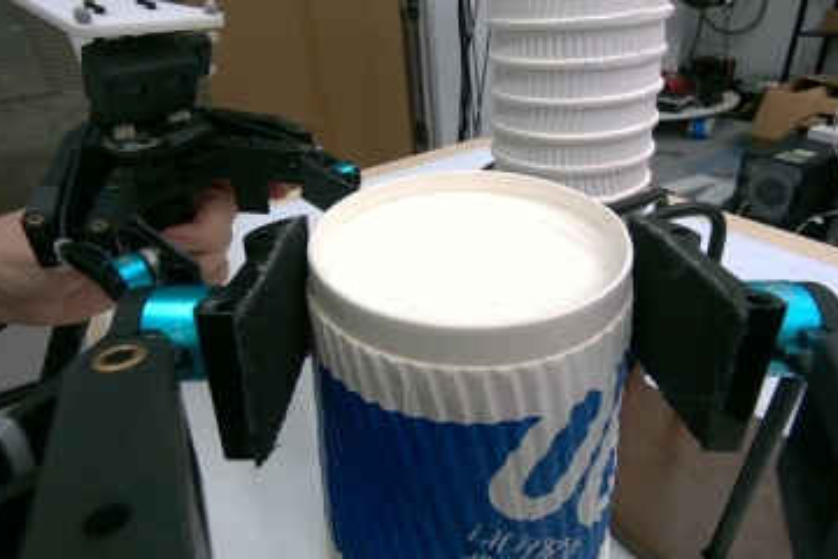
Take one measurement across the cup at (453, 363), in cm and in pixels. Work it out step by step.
Actual size ≈ 5.2 cm
Edge pixels: (316, 365), (625, 362)
Size in pixels = √((625 - 316)² + (365 - 362)²) = 309 px
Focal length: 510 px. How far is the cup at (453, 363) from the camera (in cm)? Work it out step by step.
Depth = focal length × actual size / size in pixels = 510 × 5.2 / 309 = 8.6 cm
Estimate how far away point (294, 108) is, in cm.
184.3
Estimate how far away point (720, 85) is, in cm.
285.1
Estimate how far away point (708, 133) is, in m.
2.69
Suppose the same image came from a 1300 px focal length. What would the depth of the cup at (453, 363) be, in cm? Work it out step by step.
Depth = focal length × actual size / size in pixels = 1300 × 5.2 / 309 = 21.9 cm
